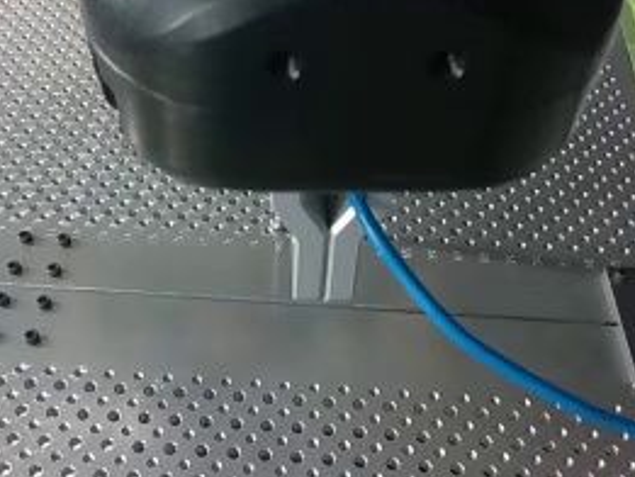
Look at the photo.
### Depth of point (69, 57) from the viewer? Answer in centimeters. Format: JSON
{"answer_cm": 71.7}

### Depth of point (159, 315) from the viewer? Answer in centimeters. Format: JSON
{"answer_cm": 52.6}

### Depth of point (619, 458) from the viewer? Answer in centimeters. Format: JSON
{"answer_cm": 48.0}

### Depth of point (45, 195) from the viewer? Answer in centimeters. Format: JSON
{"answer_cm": 59.5}

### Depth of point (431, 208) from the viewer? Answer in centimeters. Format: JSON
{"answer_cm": 61.5}

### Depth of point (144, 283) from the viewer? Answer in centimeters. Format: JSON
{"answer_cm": 54.4}

